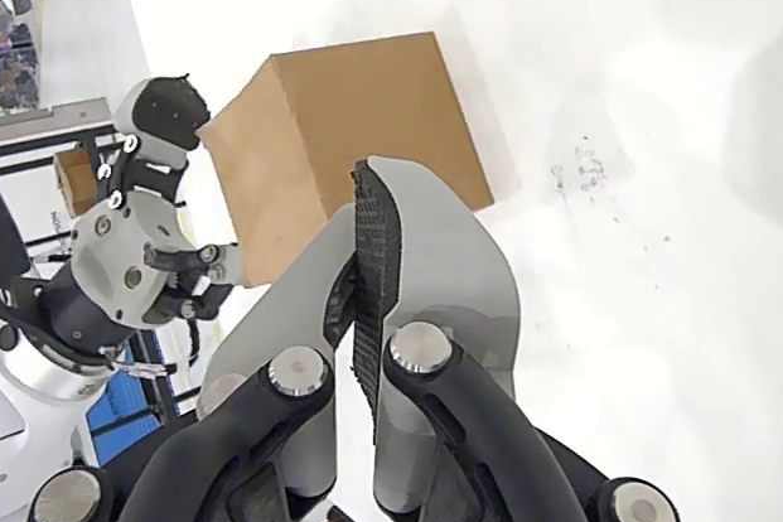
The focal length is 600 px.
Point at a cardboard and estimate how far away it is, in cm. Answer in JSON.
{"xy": [288, 145], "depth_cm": 23.0}
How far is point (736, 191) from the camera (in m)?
0.169
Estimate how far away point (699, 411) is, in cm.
19.9
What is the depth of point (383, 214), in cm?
11.2
